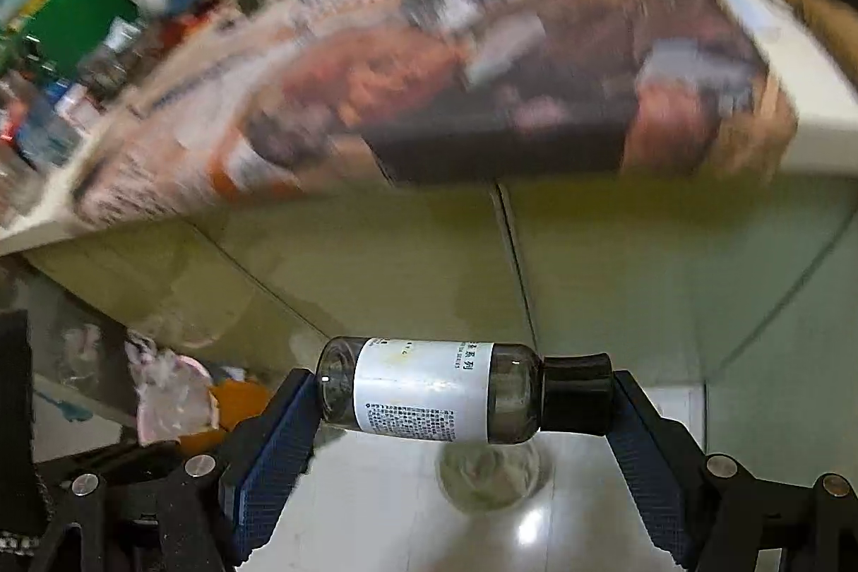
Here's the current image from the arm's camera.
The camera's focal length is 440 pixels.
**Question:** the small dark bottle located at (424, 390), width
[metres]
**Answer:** 0.024

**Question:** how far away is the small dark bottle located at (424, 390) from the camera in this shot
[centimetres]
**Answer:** 9.9

